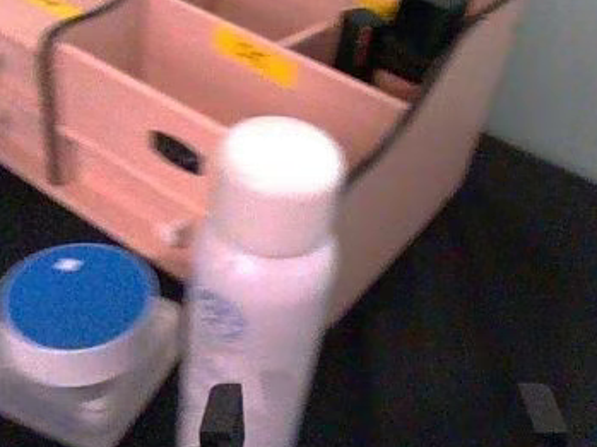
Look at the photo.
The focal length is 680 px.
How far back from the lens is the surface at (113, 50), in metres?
0.352

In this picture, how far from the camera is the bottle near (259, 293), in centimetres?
19.1

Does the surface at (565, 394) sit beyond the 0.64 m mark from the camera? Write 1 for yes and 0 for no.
0

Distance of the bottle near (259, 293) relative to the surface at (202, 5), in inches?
10.0

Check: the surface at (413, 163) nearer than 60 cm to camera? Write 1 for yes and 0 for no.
1

